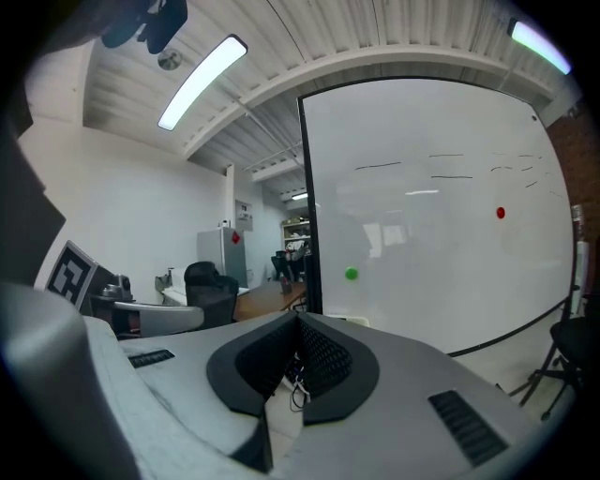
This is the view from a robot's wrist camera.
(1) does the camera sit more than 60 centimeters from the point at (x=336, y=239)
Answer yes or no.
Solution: no
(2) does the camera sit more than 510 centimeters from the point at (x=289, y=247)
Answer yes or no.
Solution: no
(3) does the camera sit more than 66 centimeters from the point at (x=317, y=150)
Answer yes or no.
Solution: no
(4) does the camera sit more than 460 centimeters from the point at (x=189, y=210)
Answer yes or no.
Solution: no
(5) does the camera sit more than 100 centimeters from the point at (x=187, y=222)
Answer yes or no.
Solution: yes
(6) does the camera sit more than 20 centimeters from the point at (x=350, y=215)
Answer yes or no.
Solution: yes
